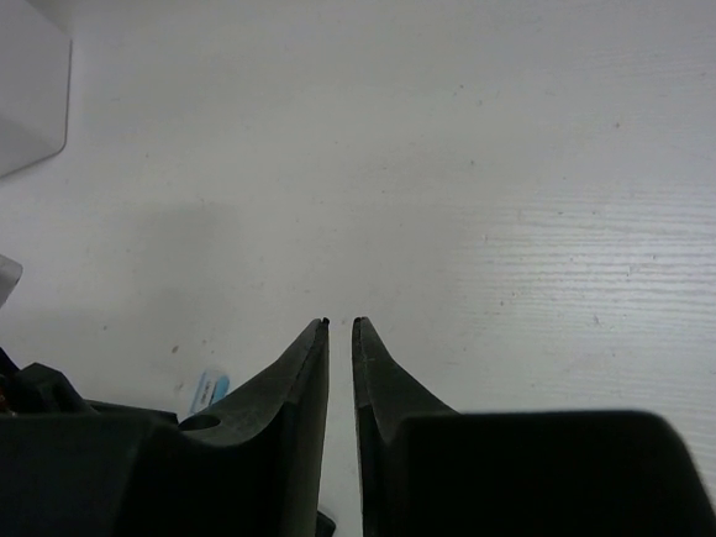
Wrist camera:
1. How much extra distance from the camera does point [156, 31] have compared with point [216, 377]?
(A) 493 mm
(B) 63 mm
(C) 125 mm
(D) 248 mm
(C)
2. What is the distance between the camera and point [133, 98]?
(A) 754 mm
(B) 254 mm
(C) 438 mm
(C)
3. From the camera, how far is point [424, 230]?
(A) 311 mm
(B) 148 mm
(A)
